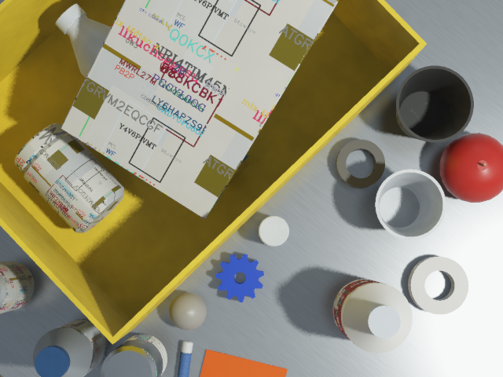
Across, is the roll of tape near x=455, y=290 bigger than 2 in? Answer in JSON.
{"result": true}
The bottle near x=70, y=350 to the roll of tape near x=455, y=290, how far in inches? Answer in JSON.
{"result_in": 16.1}
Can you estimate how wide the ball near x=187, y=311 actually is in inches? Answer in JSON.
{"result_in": 1.5}
